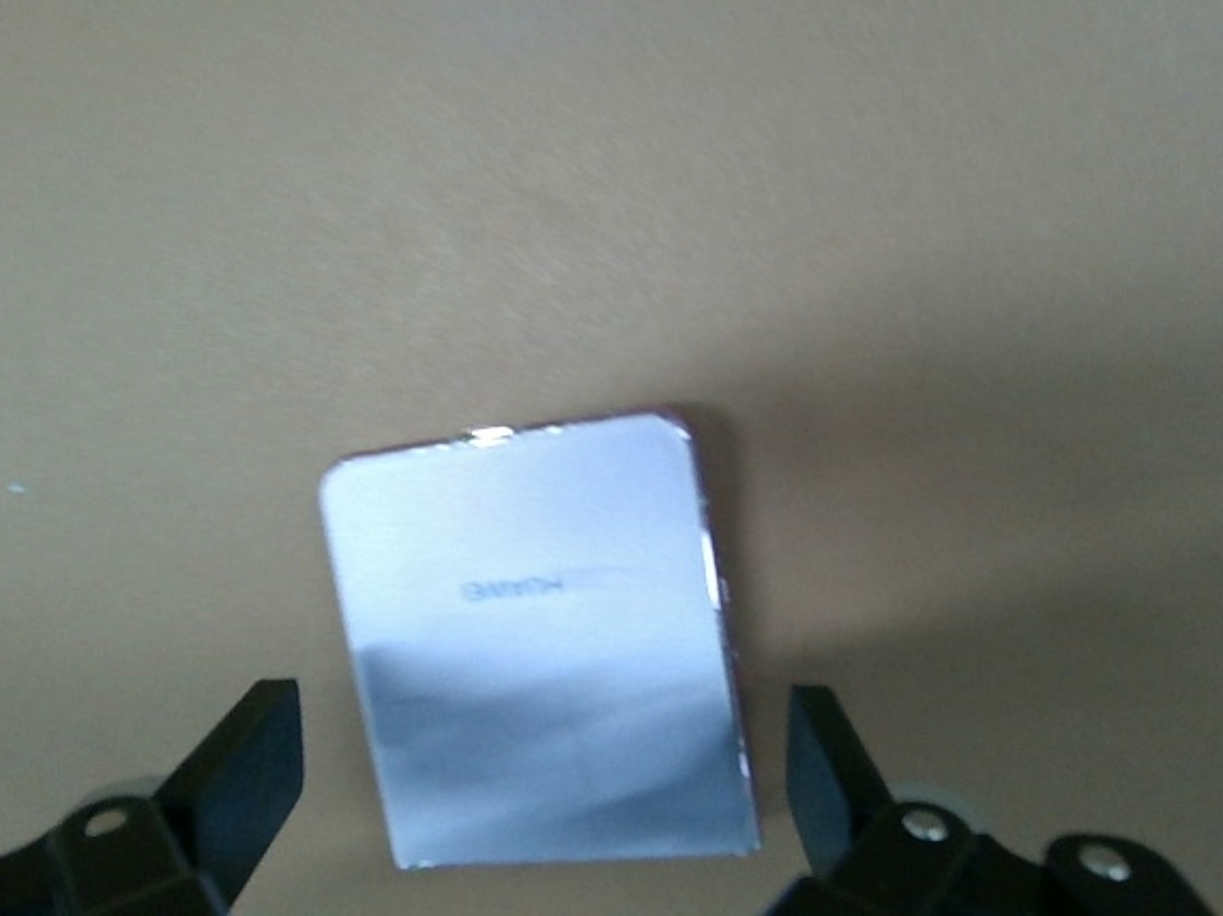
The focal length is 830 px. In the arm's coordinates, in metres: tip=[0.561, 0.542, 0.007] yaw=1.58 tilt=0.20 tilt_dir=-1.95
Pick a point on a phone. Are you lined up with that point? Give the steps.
Phone: pixel (537, 638)
Where the gripper would land: (558, 698)
Gap right in the image ≈ -0.004 m
Gap up in the image ≈ 0.012 m
Image right, in the arm's axes = (cos(yaw), sin(yaw)) = (cos(1.58), sin(1.58)) = (-0.009, 1.000)
Image up, in the arm's axes = (-sin(yaw), cos(yaw)) = (-1.000, -0.009)
Move = gap right * image right + gap up * image up = -0.004 * (-0.009, 1.000) + 0.012 * (-1.000, -0.009) = (-0.012, -0.004) m
New position = tip + move = (0.561, 0.542) + (-0.012, -0.004) = (0.549, 0.538) m
Length of the move = sqrt((-0.012)^2 + (-0.004)^2) = 0.013 m
Lined up (within 0.02 m)? 0.013 < 0.02, so yes
